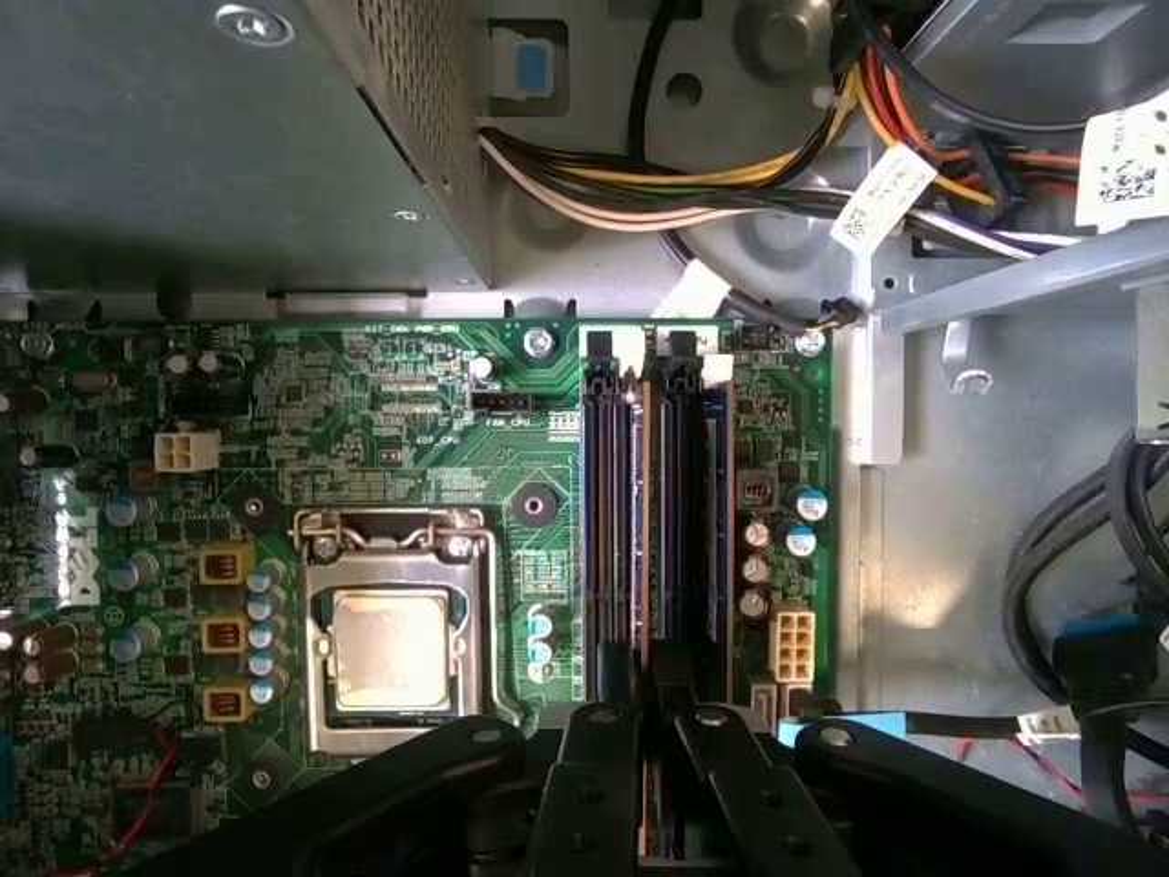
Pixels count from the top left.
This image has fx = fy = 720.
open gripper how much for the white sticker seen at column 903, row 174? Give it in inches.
0.5 inches or so.
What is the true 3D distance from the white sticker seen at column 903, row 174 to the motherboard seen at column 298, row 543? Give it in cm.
It's about 17.3 centimeters.
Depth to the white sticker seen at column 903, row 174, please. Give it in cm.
16.3 centimeters, roughly.
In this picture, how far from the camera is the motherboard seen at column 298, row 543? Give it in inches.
Depth: 7.4 inches.
